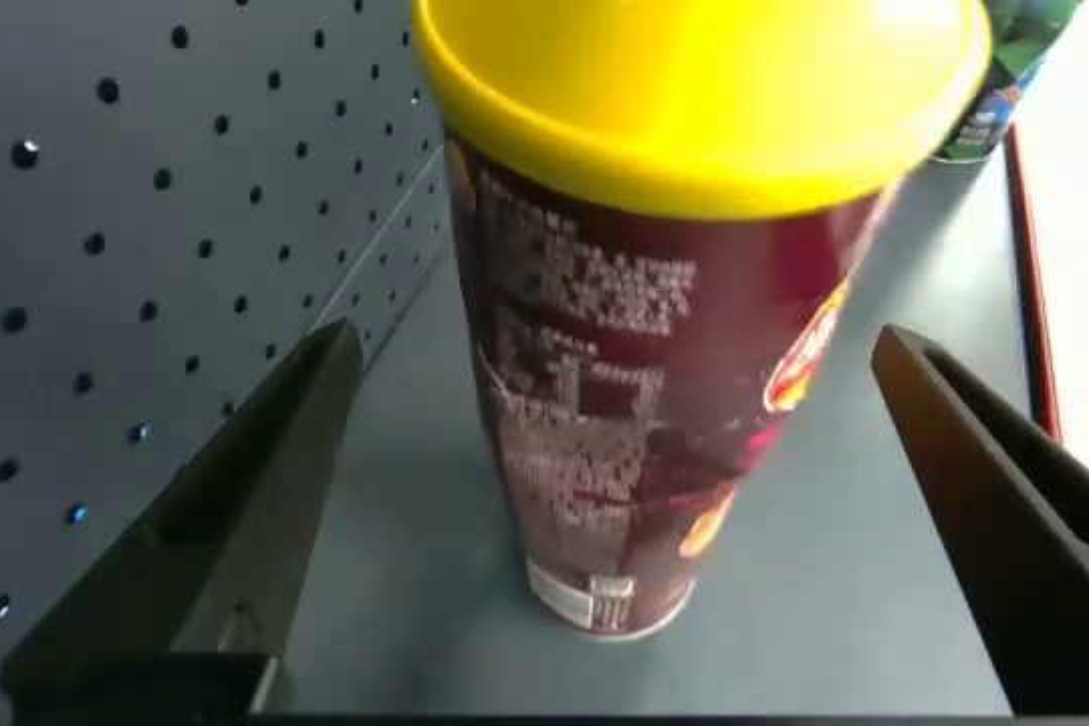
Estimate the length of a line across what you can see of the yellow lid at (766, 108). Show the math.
Actual size ≈ 6.0 cm
Opposite edges: (444, 108), (960, 108)
Size in the image = 960 - 444 = 516 px
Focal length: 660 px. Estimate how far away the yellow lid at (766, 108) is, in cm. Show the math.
Depth = focal length × actual size / size in the image = 660 × 6.0 / 516 = 7.7 cm
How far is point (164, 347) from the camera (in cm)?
19.9
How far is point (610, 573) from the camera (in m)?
0.176
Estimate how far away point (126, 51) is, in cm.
16.6
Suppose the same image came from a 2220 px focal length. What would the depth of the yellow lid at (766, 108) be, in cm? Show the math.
Depth = focal length × actual size / size in the image = 2220 × 6.0 / 516 = 25.8 cm
